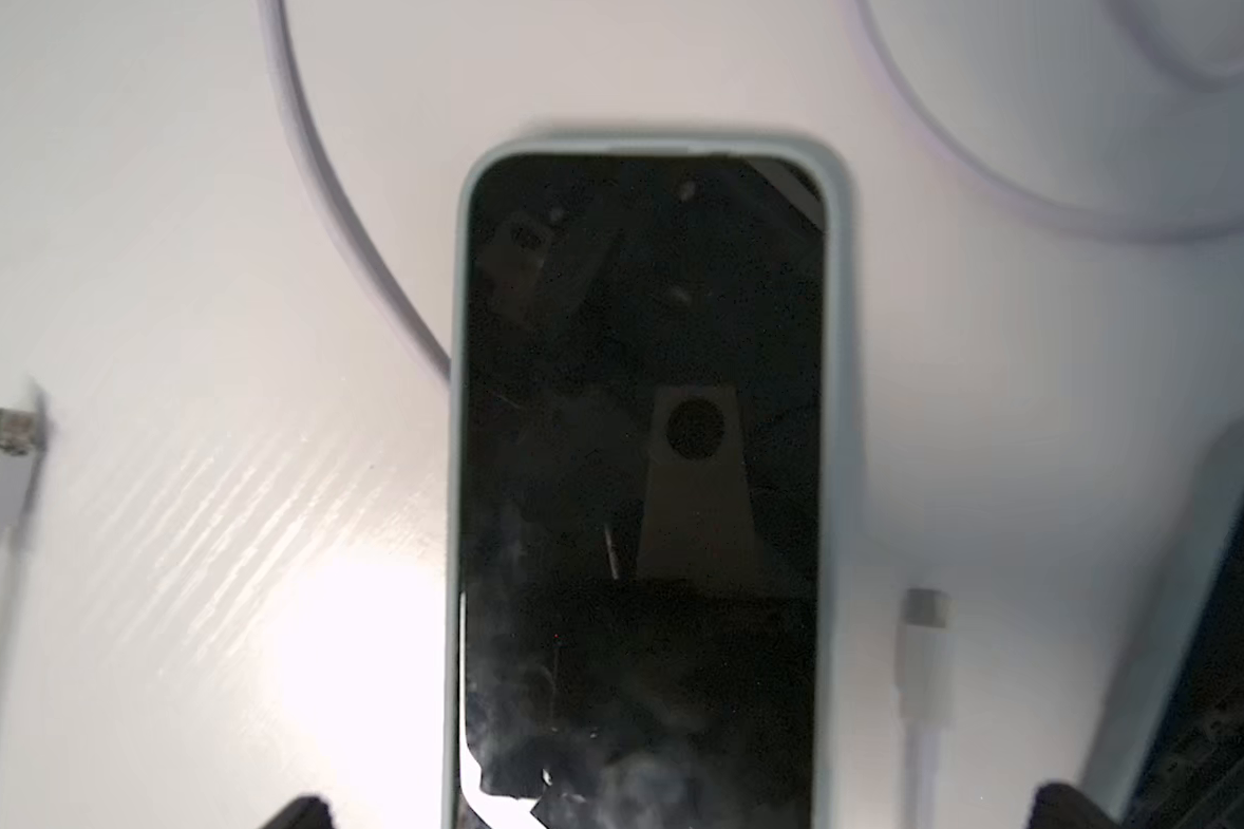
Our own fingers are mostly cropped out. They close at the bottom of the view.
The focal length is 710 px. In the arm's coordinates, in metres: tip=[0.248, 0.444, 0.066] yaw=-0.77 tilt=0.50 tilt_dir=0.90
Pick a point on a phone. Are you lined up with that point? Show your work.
Phone: at (639, 557)
Spot straight below the gripper: (672, 685)
Gap right in the picture: about -0.007 m
Gap up in the picture: about 0.023 m
Picture right, in the arm's axes = (cos(yaw), sin(yaw)) = (cos(-0.77), sin(-0.77)) = (0.718, -0.696)
Picture up, in the arm's axes = (-sin(yaw), cos(yaw)) = (0.696, 0.718)
Move = gap right * picture right + gap up * picture up = -0.007 * (0.718, -0.696) + 0.023 * (0.696, 0.718) = (0.011, 0.021) m
New position = tip + move = (0.248, 0.444) + (0.011, 0.021) = (0.259, 0.465) m
Length of the move = sqrt(0.011^2 + 0.021^2) = 0.024 m
Lined up (within 0.02 m)? 0.024 >= 0.02, so no
